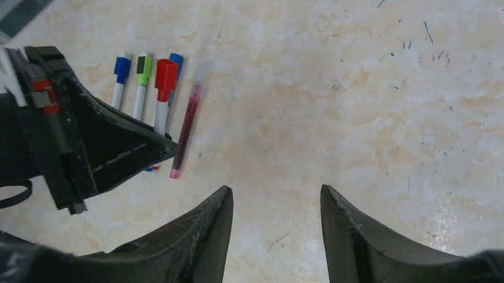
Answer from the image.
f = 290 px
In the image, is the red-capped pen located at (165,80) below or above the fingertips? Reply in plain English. The red-capped pen located at (165,80) appears above the fingertips in the image.
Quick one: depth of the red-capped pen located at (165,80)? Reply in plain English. About 33.3cm.
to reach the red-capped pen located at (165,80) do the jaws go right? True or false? False.
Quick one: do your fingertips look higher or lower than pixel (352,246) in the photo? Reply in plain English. In the photo, the fingertips appear higher than pixel (352,246).
